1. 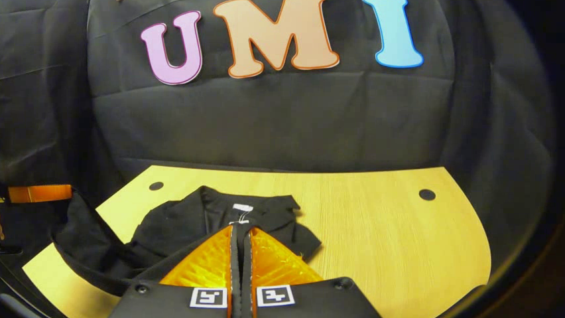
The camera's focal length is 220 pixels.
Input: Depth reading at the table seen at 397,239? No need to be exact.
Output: ~38 centimeters
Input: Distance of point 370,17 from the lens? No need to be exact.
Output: ~49 centimeters
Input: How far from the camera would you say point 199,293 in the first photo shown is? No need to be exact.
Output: ~6 centimeters
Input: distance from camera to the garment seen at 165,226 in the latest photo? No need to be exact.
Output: ~43 centimeters
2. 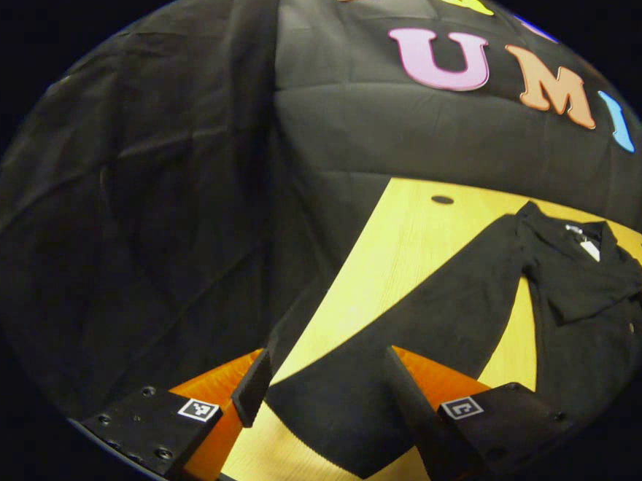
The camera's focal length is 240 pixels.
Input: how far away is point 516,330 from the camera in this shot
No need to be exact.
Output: ~17 centimeters
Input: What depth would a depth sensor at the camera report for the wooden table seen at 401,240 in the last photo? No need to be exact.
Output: ~35 centimeters
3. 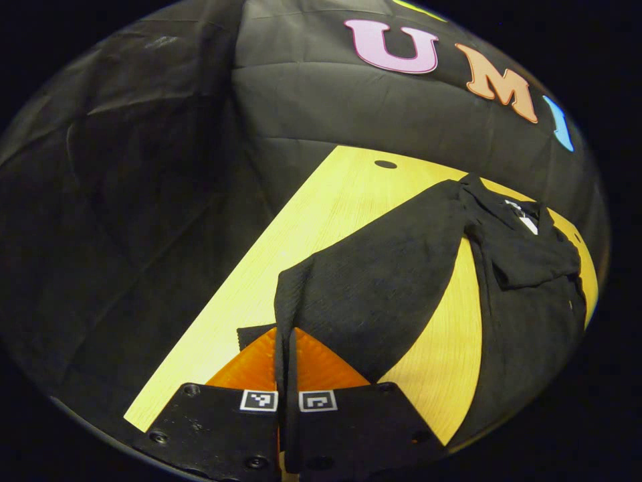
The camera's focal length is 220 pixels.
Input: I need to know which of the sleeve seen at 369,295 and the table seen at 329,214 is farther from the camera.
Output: the table
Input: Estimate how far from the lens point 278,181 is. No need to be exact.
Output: ~79 centimeters
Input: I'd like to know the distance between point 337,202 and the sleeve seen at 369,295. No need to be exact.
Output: ~18 centimeters
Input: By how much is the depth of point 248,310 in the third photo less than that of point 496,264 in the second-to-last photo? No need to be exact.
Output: 9 centimeters
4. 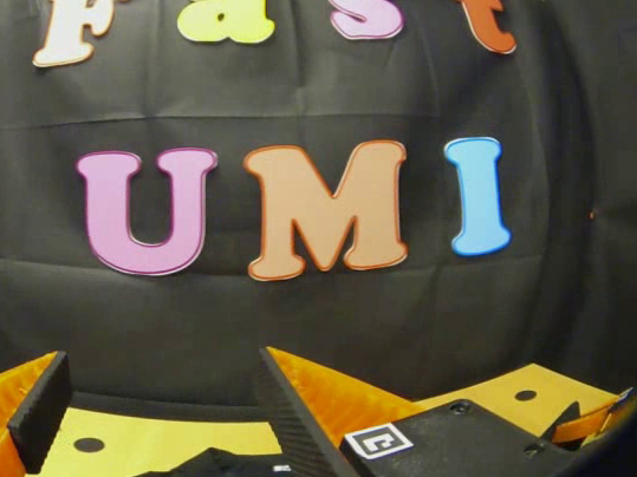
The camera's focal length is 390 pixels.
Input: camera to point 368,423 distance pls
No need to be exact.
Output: ~11 centimeters
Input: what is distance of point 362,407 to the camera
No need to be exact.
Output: ~11 centimeters
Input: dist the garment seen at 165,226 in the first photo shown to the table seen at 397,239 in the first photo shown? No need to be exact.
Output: ~51 centimeters
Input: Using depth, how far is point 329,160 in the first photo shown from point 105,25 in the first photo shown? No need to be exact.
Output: ~118 centimeters
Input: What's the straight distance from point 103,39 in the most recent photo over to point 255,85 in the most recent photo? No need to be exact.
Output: ~41 centimeters
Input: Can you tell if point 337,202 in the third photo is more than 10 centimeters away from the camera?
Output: yes
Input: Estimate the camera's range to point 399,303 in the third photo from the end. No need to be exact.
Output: ~23 centimeters
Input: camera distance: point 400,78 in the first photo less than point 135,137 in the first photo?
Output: yes
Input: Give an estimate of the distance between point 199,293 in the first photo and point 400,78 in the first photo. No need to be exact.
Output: ~72 centimeters
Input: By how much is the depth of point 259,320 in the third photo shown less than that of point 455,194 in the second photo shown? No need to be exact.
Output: 35 centimeters
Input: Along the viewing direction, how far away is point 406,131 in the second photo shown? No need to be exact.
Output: ~57 centimeters
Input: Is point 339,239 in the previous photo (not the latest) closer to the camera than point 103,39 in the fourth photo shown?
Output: yes
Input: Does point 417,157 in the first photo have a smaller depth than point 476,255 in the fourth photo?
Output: yes
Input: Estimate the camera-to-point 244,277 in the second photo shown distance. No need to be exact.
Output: ~69 centimeters
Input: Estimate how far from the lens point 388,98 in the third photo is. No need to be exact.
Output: ~48 centimeters
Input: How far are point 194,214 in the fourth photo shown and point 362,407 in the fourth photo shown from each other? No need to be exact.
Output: ~62 centimeters
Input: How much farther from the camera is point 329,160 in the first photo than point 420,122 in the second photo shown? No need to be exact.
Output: 19 centimeters
